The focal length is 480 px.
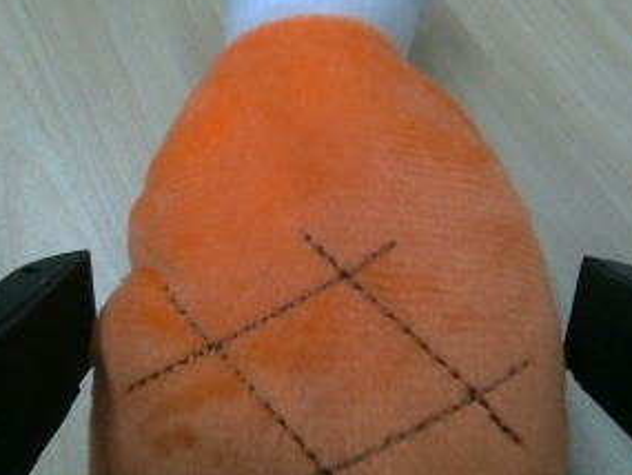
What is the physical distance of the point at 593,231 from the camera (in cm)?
11.8

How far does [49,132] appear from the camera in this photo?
0.421 ft

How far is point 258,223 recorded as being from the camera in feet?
0.230

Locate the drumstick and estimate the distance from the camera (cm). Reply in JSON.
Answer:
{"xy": [333, 274], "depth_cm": 6.8}

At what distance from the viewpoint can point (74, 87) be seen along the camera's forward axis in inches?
5.18

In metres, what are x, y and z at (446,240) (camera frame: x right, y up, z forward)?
(0.019, 0.000, 0.071)

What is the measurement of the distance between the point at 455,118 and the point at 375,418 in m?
0.051

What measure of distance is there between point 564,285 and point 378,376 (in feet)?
0.231

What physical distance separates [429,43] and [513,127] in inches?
1.27

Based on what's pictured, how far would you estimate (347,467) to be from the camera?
0.062 meters

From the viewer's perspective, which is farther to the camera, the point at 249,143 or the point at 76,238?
the point at 76,238

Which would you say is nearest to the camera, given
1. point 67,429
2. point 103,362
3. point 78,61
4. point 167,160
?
point 103,362

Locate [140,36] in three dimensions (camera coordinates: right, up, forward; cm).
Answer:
(-5.1, 5.8, 13.6)

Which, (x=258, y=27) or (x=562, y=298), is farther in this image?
(x=562, y=298)

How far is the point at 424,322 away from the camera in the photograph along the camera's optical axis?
0.221 feet

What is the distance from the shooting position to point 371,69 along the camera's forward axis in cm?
8.1

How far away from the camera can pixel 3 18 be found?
138 millimetres

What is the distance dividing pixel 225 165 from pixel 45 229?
74mm
